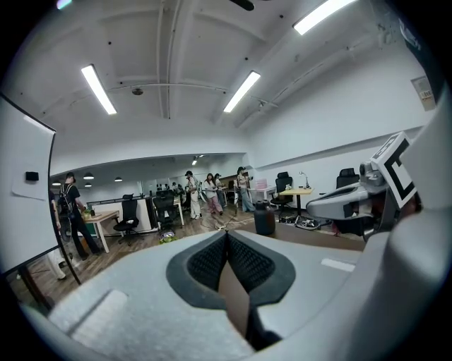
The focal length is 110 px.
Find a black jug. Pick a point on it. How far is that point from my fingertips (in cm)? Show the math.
Where the fingertips would meet: at (232, 228), depth ≈ 11.0 cm
Black jug: at (264, 216), depth ≈ 61.7 cm
Forward = object depth - fingertip depth = 61.7 - 11.0 = 50.7 cm
Right of the fingertips ≈ 23.6 cm
Down from the fingertips ≈ 17.5 cm
Distance = √(forward² + right² + down²) = √(50.7² + 23.6² + 17.5²) = 58.6 cm
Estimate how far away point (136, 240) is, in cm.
197.3
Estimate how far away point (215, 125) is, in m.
3.537
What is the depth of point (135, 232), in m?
2.214
